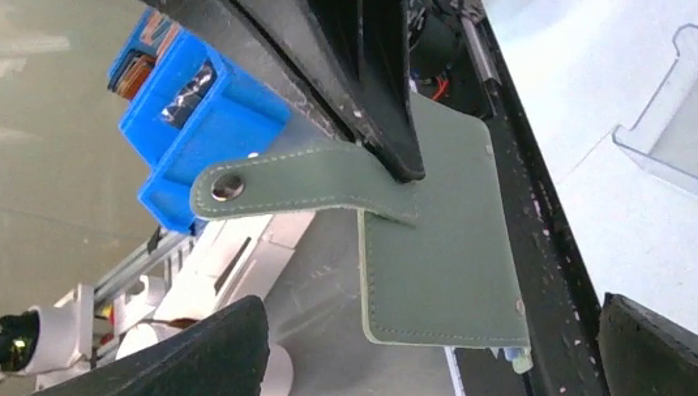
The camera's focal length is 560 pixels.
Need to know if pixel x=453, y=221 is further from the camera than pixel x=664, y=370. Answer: Yes
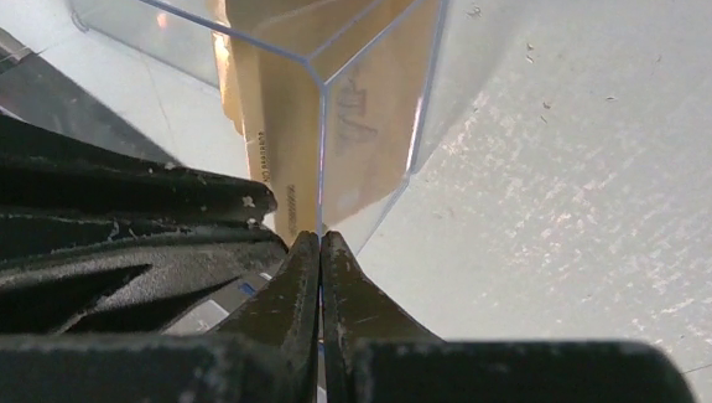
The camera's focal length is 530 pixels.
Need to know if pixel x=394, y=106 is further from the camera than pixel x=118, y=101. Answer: No
